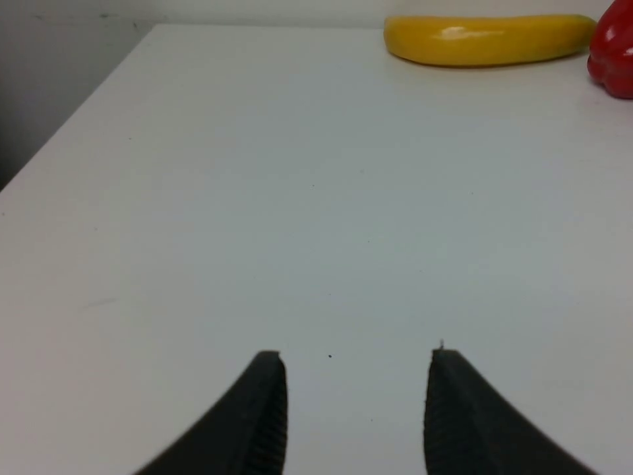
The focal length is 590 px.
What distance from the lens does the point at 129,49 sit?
596 millimetres

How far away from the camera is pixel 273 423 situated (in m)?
0.100

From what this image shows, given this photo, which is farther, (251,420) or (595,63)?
(595,63)

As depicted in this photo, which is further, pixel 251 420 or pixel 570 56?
pixel 570 56

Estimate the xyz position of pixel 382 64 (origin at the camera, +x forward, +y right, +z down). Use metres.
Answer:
(0.487, 0.054, -0.142)

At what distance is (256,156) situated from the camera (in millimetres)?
400

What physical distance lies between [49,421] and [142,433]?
0.140 ft

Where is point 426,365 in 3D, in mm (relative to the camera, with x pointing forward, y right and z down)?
(271, 51, 59)

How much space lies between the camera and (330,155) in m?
0.397

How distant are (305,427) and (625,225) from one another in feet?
0.702

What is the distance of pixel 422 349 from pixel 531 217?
11.7 centimetres

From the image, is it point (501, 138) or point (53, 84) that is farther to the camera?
point (53, 84)

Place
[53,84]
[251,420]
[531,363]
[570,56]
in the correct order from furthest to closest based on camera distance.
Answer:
1. [53,84]
2. [570,56]
3. [531,363]
4. [251,420]

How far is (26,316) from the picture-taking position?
0.309 metres

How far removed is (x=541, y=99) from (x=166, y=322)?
312 mm

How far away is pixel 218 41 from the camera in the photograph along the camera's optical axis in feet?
1.750

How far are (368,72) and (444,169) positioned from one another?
0.141m

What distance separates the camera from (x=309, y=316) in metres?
0.296

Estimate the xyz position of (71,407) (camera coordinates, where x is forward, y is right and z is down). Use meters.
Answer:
(0.268, -0.107, 0.075)

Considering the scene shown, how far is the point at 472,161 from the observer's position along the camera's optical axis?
38.2 cm

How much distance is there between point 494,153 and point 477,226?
0.245 feet

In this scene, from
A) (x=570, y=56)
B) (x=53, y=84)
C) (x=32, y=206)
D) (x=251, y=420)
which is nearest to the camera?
(x=251, y=420)

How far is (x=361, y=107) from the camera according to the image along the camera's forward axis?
440mm
